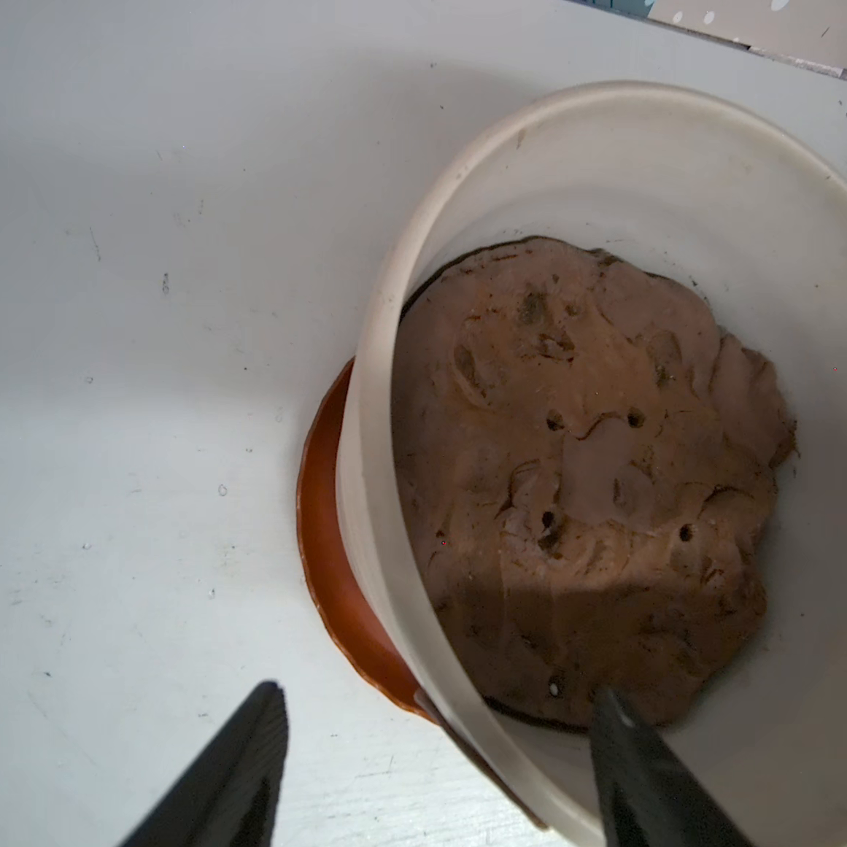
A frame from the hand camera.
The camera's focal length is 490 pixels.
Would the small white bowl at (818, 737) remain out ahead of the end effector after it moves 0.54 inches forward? yep
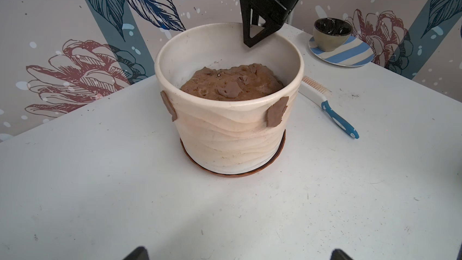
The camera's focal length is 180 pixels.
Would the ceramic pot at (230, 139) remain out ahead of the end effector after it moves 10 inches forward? nope
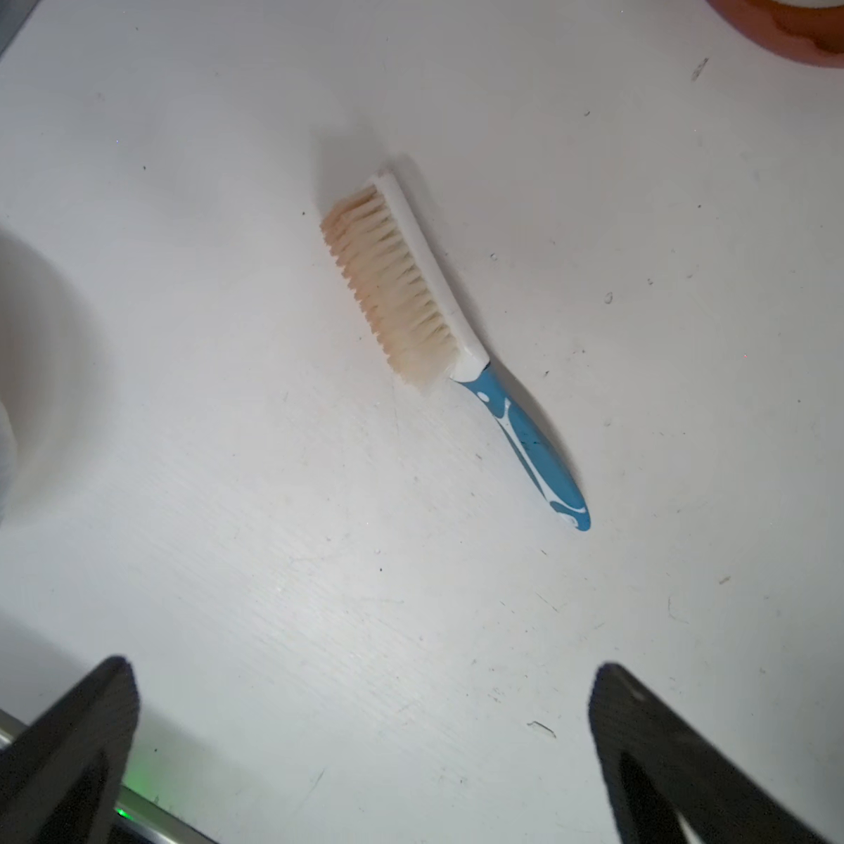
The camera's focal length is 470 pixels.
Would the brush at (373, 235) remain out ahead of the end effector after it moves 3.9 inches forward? yep
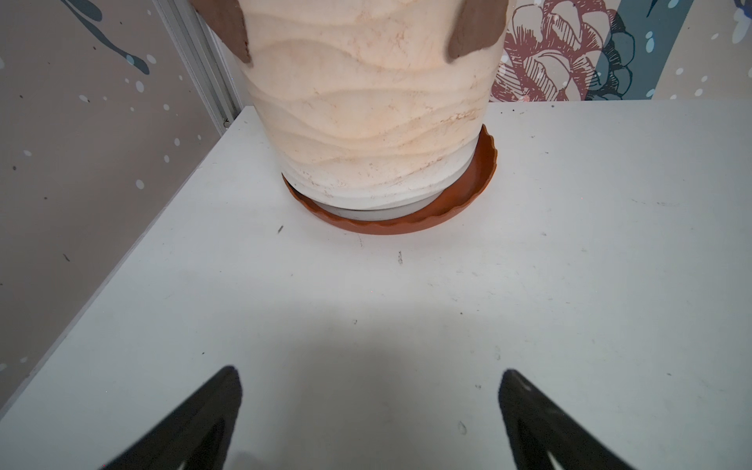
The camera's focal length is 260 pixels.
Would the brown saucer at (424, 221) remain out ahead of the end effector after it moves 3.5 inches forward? yep
